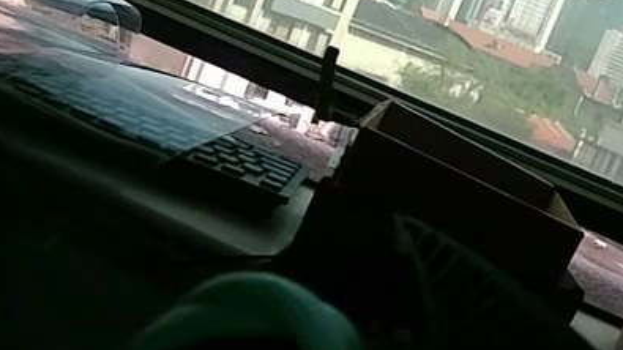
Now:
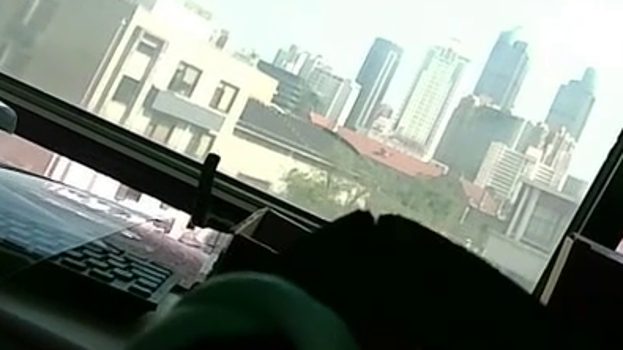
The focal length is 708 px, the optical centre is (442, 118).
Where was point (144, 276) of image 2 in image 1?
[274, 170]
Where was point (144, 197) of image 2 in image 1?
[270, 94]
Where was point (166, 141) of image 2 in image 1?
[287, 38]
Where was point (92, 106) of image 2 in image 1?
[217, 9]
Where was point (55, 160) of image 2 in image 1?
[190, 61]
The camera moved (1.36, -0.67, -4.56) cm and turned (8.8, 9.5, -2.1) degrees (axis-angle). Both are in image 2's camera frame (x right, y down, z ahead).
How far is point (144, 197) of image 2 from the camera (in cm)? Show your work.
In image 1: (270, 94)
Lens distortion: small
With the camera's turn undone = (270, 94) rotated by (-8.8, -9.5, 2.1) degrees = (137, 196)
Shift in x = 137 - 144 = -7 px, too small to triangulate
Depth: about 96.1 cm
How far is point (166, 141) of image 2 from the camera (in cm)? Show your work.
In image 1: (287, 38)
Lens distortion: small
With the camera's turn undone = (287, 38) rotated by (-8.8, -9.5, 2.1) degrees = (161, 138)
Shift in x = 161 - 166 = -5 px, too small to triangulate
Depth: about 97.3 cm
